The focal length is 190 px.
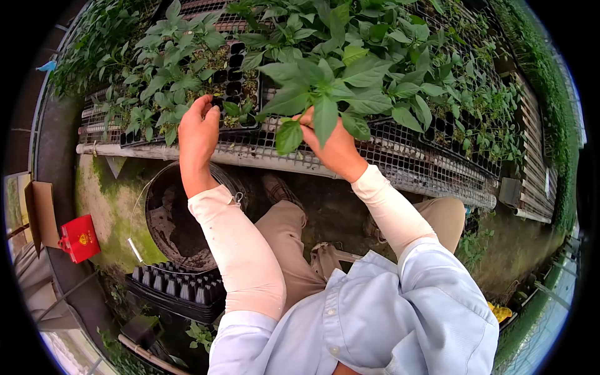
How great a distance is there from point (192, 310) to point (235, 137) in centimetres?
44.3

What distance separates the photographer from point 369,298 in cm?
21.4

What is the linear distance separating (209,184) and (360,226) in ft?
2.396

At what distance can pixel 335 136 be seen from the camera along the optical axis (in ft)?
0.935

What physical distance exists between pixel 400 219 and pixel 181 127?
0.382m

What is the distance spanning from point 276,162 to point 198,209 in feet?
0.939

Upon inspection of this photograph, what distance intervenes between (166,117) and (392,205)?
44.1 centimetres

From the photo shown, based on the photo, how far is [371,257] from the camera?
1.592 feet

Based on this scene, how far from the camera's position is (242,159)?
48.8 centimetres

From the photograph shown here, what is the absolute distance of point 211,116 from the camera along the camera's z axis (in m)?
0.257

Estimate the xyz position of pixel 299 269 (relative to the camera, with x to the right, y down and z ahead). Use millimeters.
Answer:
(-2, 152, 353)

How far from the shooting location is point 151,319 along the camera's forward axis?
99.3 cm

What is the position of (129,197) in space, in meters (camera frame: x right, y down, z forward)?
(-0.977, 0.035, 0.776)

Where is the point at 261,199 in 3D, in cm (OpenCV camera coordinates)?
(-15.7, 3.3, 78.6)

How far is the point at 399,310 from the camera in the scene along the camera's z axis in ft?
0.517

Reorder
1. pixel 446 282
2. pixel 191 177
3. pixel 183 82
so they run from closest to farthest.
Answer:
pixel 446 282 → pixel 191 177 → pixel 183 82

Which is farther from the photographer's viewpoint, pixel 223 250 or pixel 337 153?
pixel 337 153

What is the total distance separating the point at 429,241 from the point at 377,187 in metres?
0.129

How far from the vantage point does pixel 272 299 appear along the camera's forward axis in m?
0.250

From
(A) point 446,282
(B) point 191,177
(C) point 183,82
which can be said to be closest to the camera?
(A) point 446,282

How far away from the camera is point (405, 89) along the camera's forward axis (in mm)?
232

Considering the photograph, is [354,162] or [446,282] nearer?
[446,282]

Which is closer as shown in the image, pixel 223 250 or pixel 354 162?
pixel 223 250
